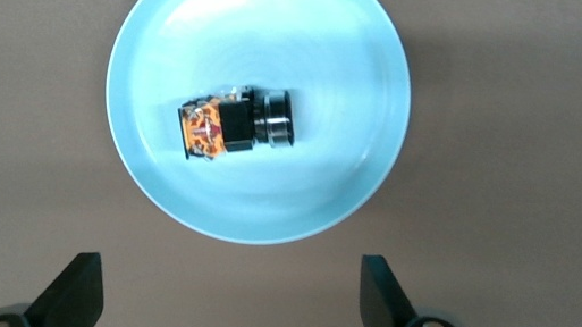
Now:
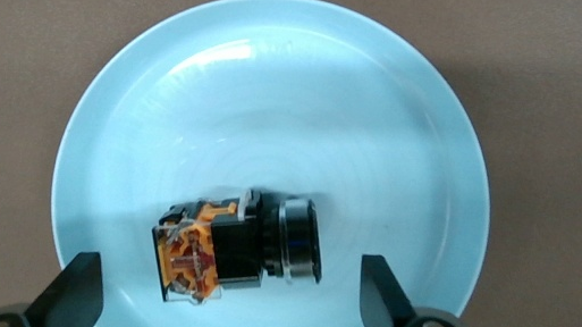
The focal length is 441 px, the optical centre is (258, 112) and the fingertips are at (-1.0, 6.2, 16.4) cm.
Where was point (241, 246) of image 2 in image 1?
[239, 119]
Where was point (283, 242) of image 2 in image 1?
[267, 118]
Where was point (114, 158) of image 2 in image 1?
[148, 65]
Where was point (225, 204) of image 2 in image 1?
[227, 96]
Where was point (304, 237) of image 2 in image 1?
[281, 115]
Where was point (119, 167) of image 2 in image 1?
[152, 71]
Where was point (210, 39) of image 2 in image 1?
out of view
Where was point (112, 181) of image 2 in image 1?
[147, 81]
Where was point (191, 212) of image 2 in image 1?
[204, 100]
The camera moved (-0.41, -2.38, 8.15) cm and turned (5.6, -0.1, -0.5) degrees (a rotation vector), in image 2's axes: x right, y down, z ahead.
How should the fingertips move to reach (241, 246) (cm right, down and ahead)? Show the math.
In image 1: (239, 119)
Lens distortion: small
With the camera's turn undone = (239, 119) rotated by (-5.6, 0.1, 0.5) degrees = (239, 162)
Disparity in y = 162 - 246 = -84 px
Pixels from centre = 162 - 112 = 50 px
Depth = (focal length · move down - pixels from centre · move ahead) / disparity = (441 · (-2.38) - 50 · 8.15) / (-84) = (-1049.58 - 407.5) / (-84) = -1457.08 / (-84) = 17.3 cm
Right of the camera = (x - centre x) · depth / focal length = (241 - 258) · 17.3 / 441 = -0.7 cm
Down from the camera = (y - centre y) · depth / focal length = (246 - 112) · 17.3 / 441 = 5.3 cm
Offset = (right, down, depth) - fingertips = (-0.7, 5.3, 17.3) - (-1.0, 6.2, 16.4) = (0.3, -0.9, 0.9) cm
Would the fingertips close on that exact spot? maybe
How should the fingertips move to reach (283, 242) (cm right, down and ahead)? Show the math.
In image 1: (267, 118)
Lens distortion: small
With the camera's turn undone = (267, 118) rotated by (-5.6, 0.1, 0.5) degrees = (268, 161)
Disparity in y = 161 - 242 = -81 px
Pixels from centre = 161 - 112 = 49 px
Depth = (focal length · move down - pixels from centre · move ahead) / disparity = (441 · (-2.38) - 49 · 8.15) / (-81) = (-1049.58 - 399.35) / (-81) = -1448.93 / (-81) = 17.9 cm
Right of the camera = (x - centre x) · depth / focal length = (283 - 258) · 17.9 / 441 = 1.0 cm
Down from the camera = (y - centre y) · depth / focal length = (242 - 112) · 17.9 / 441 = 5.3 cm
Offset = (right, down, depth) - fingertips = (1.0, 5.3, 17.9) - (-1.0, 6.2, 16.4) = (2.0, -0.9, 1.5) cm
Would the fingertips close on that exact spot? no
